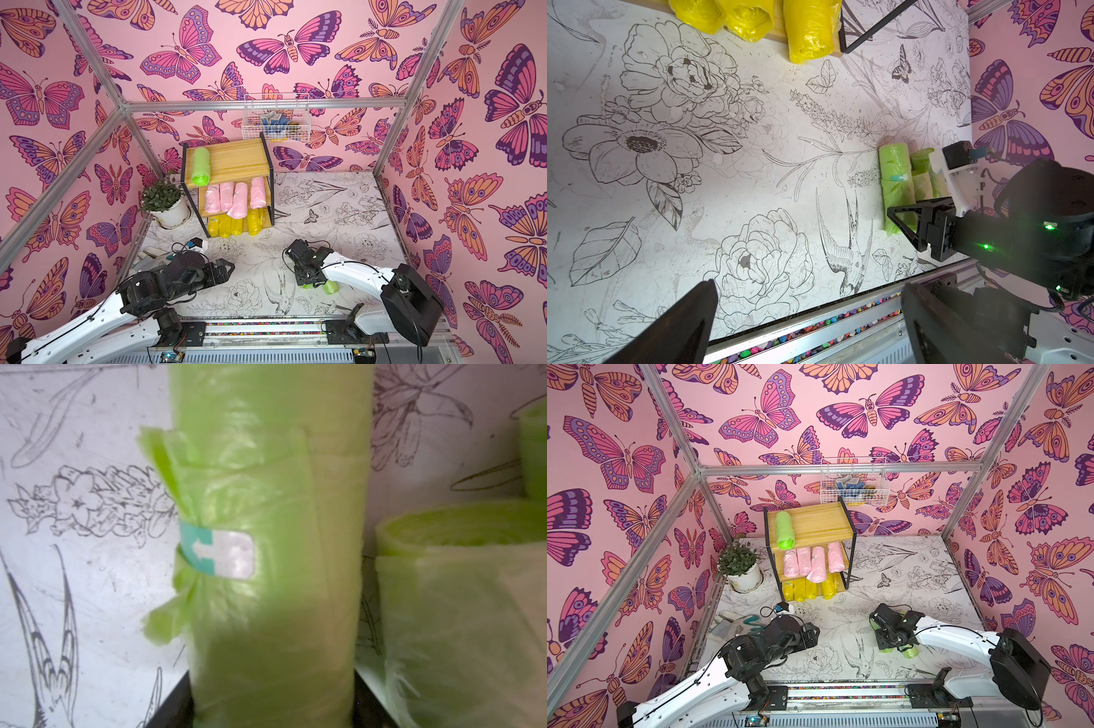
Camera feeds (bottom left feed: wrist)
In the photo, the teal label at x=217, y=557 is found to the left of the gripper.
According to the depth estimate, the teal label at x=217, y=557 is 2 inches from the camera.
